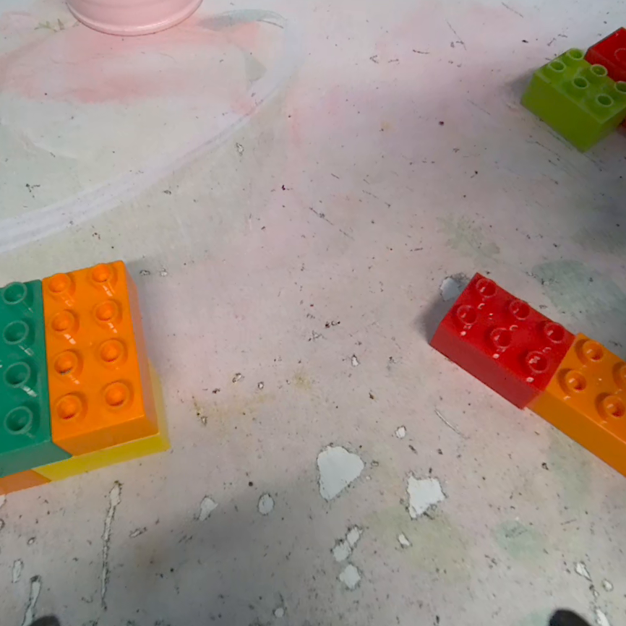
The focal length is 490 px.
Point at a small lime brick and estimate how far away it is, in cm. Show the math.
Pixel: (580, 97)
Endpoints: (540, 68), (616, 127)
Apparent size = sqrt((616 - 540)**2 + (127 - 68)**2) = 96 px
Physical size ~ 5.0 cm
Depth = focal length * physical size / apparent size = 490 * 5.0 / 96 = 25.5 cm
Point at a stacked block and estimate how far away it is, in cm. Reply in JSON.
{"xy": [0, 376], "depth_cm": 17.3}
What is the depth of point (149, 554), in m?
0.185
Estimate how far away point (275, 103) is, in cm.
28.3
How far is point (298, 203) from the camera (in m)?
0.253
